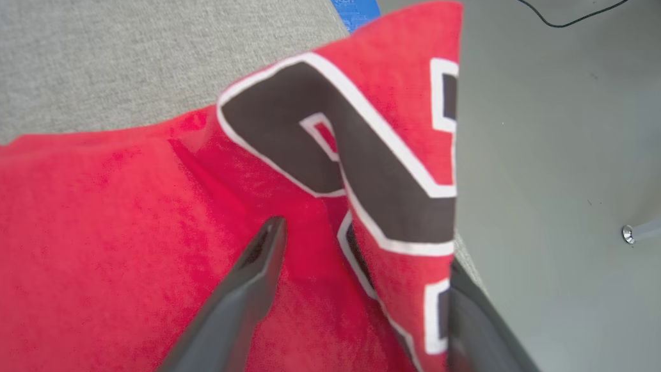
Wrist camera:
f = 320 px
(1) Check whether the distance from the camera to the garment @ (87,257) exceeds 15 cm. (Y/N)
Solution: N
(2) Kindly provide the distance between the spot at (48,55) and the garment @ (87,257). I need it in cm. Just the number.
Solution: 9.5
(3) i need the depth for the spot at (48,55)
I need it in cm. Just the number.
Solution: 13.7
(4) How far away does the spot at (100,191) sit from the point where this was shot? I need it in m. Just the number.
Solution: 0.120
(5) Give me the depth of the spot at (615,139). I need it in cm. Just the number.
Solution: 77.9
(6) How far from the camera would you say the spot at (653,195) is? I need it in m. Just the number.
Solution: 0.738
